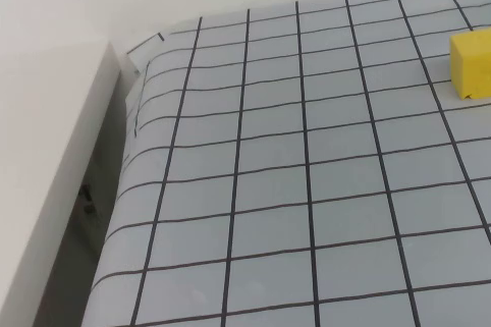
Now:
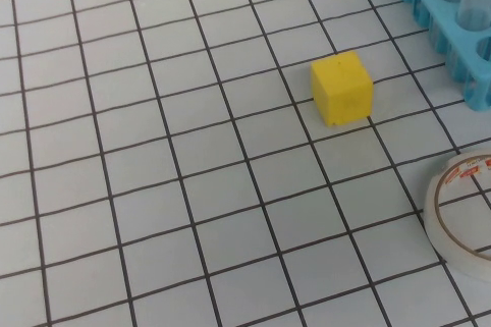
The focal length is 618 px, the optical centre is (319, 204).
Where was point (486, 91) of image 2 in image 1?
out of view
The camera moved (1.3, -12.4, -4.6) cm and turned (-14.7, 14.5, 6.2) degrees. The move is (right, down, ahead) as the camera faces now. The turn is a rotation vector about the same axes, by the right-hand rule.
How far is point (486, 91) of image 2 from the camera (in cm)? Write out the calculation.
Same point in image 1: out of view, so can't triangulate
Depth ≈ 44.8 cm
